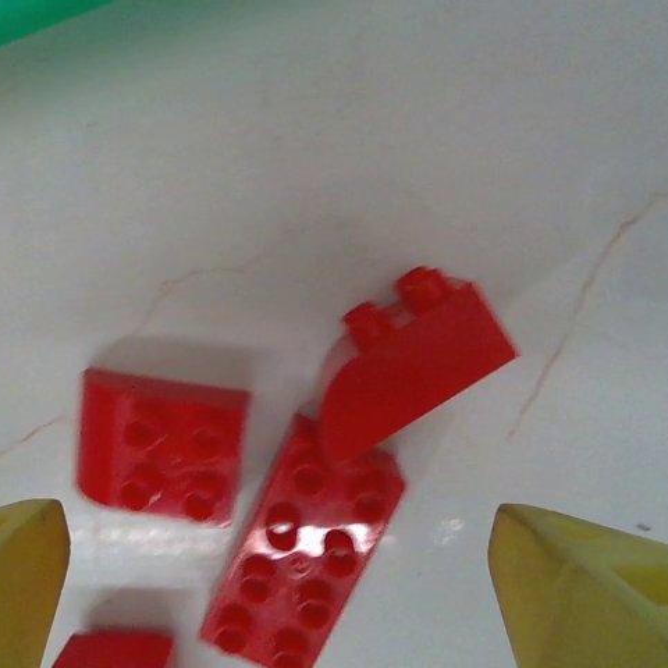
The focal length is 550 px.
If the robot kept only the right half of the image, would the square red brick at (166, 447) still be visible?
no

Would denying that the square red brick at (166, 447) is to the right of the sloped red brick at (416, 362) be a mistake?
no

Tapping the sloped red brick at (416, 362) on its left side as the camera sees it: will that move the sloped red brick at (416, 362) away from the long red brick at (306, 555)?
yes

